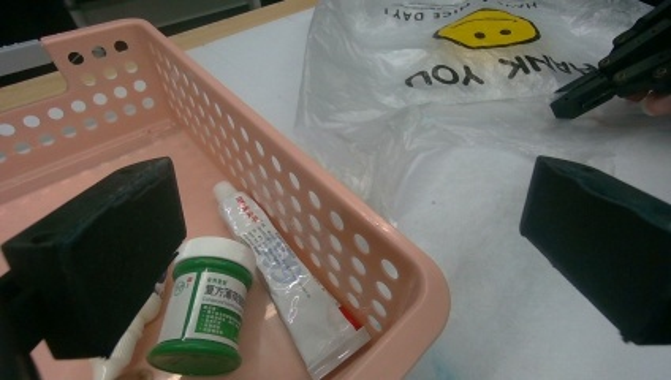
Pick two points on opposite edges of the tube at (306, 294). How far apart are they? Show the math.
Real size ~ 10.8 cm
Edge pixels: (253, 198), (342, 360)
Size in the image = sqrt((342 - 253)**2 + (360 - 198)**2) = 185 px
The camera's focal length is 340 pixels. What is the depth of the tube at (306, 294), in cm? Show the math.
Depth = focal length * real size / size in the image = 340 * 10.8 / 185 = 19.8 cm
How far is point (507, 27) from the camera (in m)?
0.381
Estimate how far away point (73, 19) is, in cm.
128.7
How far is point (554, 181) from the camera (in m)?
0.075
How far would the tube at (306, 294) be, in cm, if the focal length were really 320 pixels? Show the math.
Depth = focal length * real size / size in the image = 320 * 10.8 / 185 = 18.7 cm
